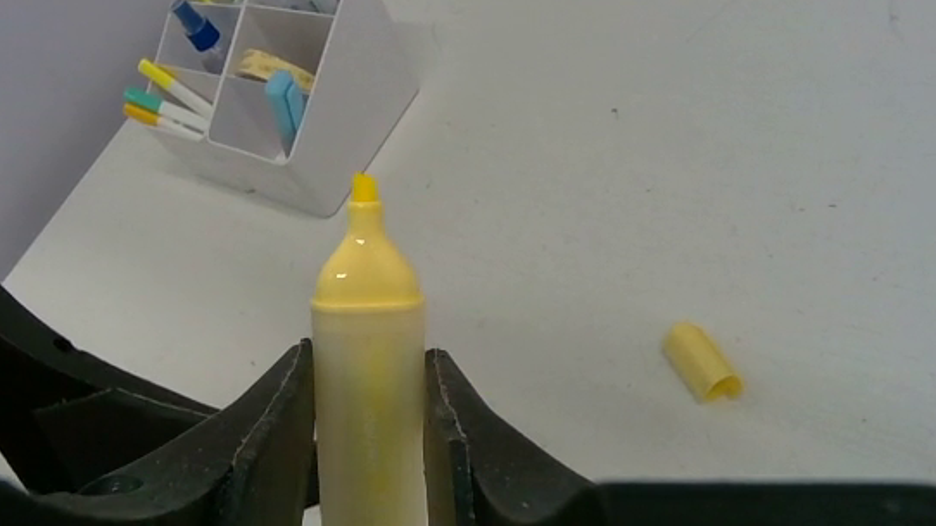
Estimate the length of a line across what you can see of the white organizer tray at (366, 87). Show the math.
True span ≈ 21.5 cm
Edge pixels: (165, 28), (410, 100)
Span in pixels = √((410 - 165)² + (100 - 28)²) = 255 px
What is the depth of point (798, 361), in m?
0.34
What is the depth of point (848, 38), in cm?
42.6
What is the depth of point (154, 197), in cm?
63.4
